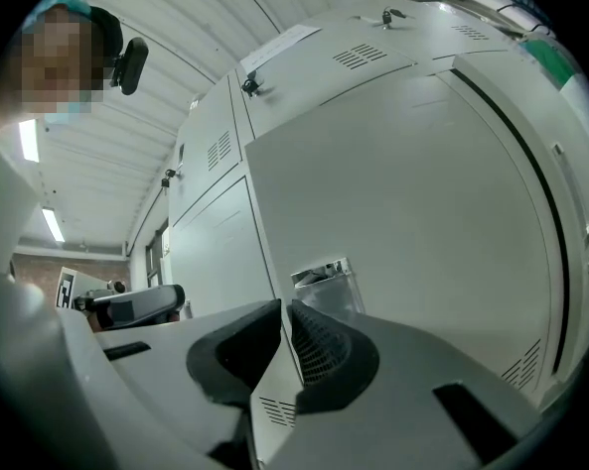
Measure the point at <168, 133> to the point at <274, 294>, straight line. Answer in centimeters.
It comes to 200.3 cm.

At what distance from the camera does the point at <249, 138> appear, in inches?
About 8.0 in from the camera.

